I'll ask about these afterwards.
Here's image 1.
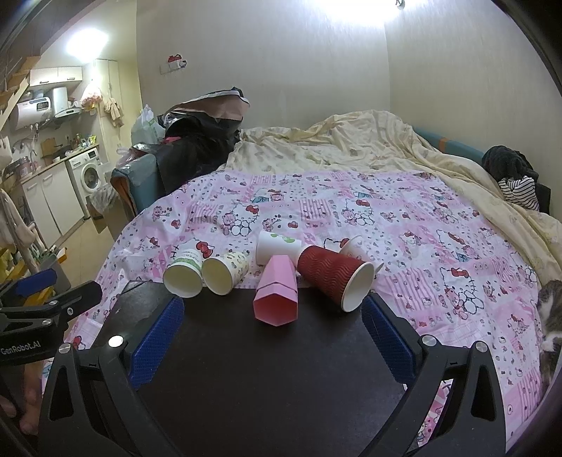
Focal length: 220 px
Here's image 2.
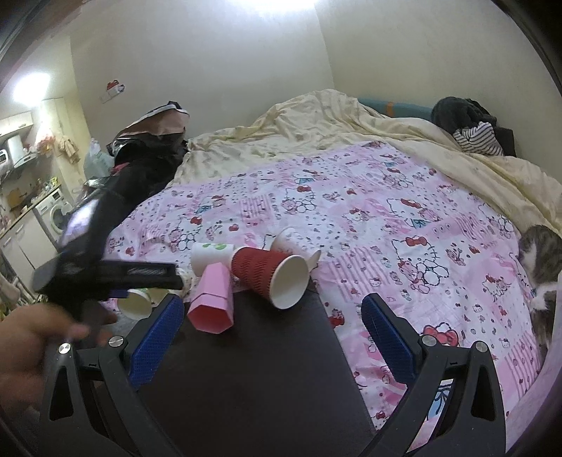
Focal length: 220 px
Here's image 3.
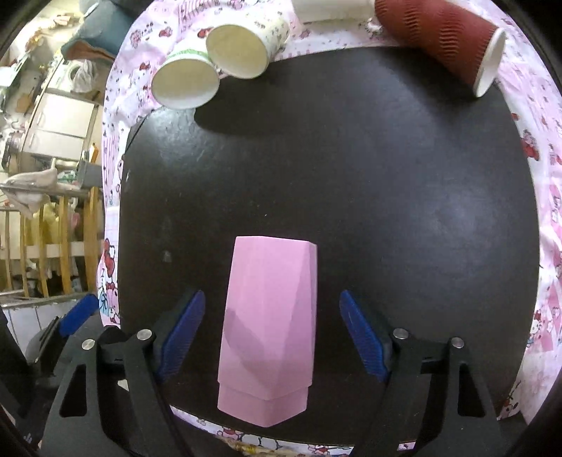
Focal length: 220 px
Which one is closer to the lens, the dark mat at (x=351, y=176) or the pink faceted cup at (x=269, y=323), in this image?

The closer one is the pink faceted cup.

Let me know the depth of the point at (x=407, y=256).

Somewhere near 0.131 m.

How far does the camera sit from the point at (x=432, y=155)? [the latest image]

It's about 0.123 m away.

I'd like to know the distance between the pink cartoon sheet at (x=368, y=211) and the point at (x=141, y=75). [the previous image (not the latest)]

The distance is about 1.773 m.

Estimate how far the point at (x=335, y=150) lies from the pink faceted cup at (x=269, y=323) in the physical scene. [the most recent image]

About 0.130 m, straight-line.

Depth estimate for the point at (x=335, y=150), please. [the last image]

Maybe 0.153 m.

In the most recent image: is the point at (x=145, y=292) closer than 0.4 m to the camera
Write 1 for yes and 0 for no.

1

